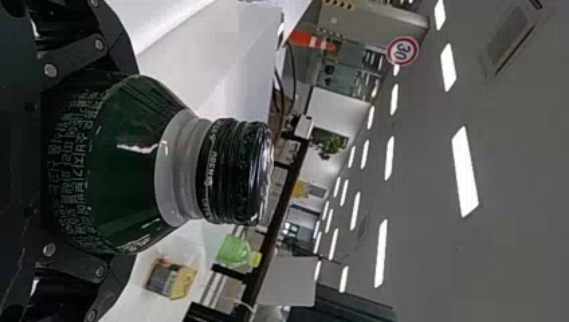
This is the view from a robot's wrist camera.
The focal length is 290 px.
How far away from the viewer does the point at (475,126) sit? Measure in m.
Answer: 3.43 meters.
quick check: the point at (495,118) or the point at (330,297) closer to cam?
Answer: The point at (330,297).
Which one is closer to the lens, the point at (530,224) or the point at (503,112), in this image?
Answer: The point at (530,224).
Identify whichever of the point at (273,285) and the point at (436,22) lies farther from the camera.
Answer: The point at (436,22).
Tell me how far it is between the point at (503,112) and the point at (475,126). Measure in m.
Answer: 0.47 meters.
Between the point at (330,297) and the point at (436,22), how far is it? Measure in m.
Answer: 6.94 meters.
